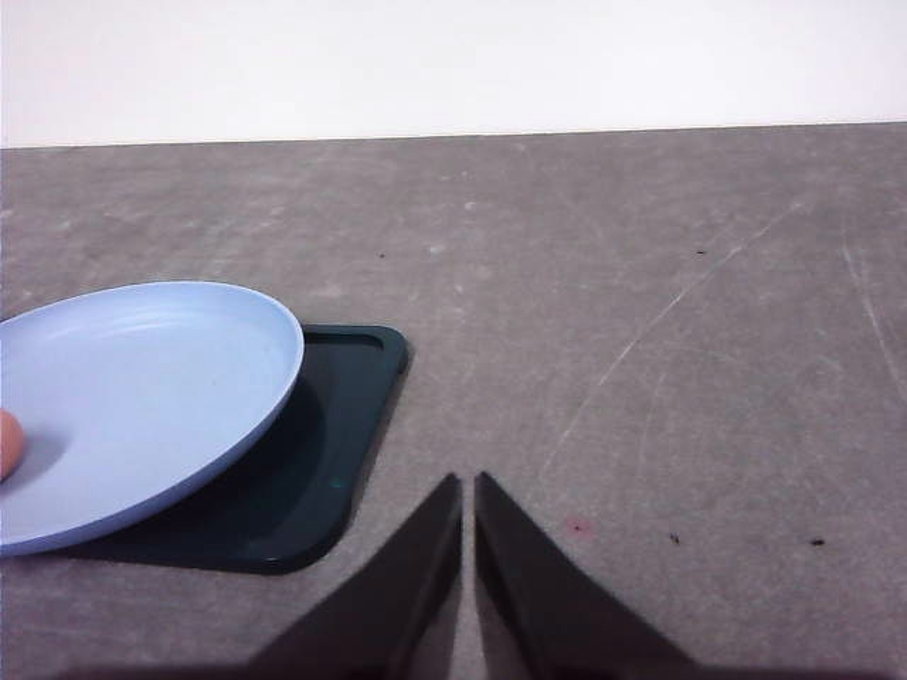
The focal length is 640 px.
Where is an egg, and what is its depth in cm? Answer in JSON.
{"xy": [10, 431], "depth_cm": 27.7}
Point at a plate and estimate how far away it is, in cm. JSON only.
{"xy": [139, 388], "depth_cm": 33.3}
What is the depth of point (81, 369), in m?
0.347
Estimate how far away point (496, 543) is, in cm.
9.3
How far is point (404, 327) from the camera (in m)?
0.385
